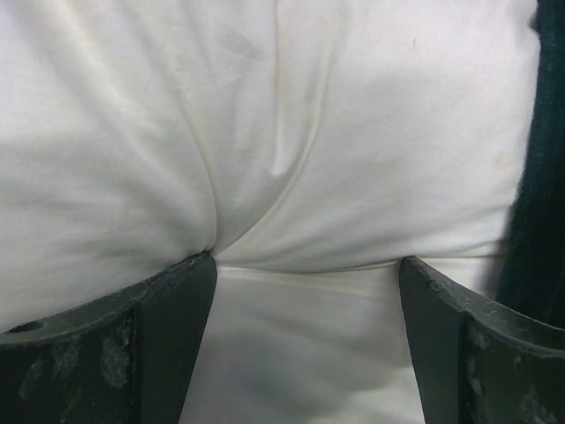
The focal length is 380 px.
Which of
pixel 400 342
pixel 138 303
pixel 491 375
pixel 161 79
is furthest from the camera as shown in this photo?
pixel 400 342

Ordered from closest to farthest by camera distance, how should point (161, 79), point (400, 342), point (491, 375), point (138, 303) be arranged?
point (491, 375)
point (138, 303)
point (161, 79)
point (400, 342)

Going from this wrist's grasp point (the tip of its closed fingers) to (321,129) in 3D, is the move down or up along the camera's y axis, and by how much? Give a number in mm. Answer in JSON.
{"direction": "up", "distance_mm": 46}

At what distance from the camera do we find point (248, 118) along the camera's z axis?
122mm

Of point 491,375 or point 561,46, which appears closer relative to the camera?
point 491,375

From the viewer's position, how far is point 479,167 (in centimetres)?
13.4

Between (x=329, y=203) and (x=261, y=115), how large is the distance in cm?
3.7

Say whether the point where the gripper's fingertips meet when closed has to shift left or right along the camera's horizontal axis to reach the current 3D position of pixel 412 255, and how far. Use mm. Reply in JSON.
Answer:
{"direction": "right", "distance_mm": 40}

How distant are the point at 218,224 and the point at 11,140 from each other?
0.061 m

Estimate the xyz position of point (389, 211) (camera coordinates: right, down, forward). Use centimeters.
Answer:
(3.9, 0.0, 13.4)

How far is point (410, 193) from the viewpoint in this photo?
133 millimetres

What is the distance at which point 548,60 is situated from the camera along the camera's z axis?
135 mm

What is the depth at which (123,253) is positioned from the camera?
12.4cm

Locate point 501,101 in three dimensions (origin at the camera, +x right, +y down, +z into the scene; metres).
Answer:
(0.081, -0.041, 0.134)

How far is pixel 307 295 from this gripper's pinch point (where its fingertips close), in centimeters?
1.5

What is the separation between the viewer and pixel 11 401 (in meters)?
0.060

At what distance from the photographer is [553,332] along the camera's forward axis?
0.069 m

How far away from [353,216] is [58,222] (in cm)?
9.1

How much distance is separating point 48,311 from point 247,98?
87 mm

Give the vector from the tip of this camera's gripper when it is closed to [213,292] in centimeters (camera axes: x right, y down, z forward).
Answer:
(-3.4, 1.2, -0.3)

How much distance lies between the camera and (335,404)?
0.479ft

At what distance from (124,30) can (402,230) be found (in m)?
0.107

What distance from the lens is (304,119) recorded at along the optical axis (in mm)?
127

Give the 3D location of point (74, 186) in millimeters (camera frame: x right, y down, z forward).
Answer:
(-59, -7, 114)

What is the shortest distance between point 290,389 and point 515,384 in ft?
0.337

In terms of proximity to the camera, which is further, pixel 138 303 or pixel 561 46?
pixel 561 46
